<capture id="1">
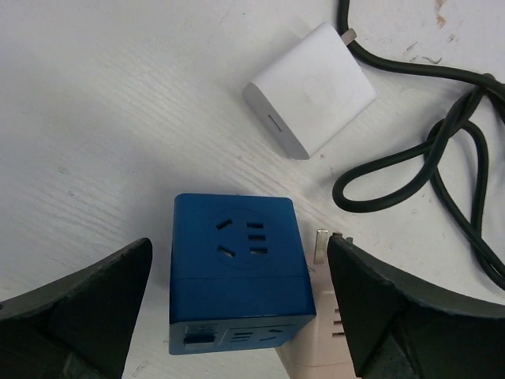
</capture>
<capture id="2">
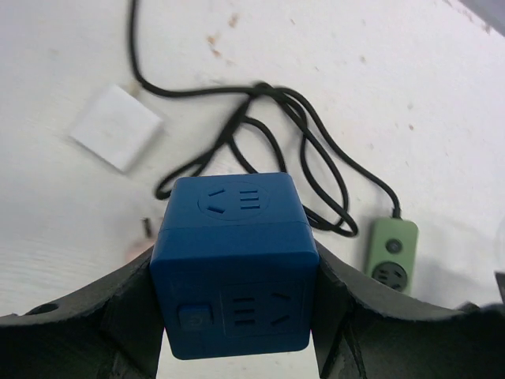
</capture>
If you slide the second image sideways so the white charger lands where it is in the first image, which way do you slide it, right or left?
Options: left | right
right
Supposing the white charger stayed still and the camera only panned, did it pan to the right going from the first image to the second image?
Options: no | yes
yes
